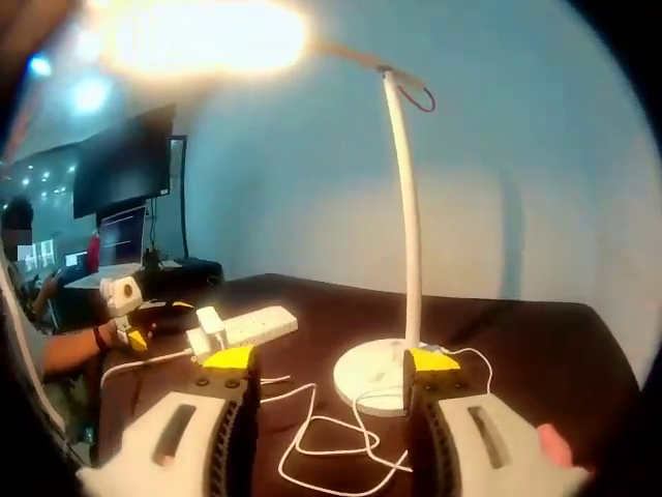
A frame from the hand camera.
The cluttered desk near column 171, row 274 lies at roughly 118.0cm from the camera.
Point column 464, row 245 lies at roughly 43.6cm from the camera.
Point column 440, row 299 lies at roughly 47.3cm from the camera.
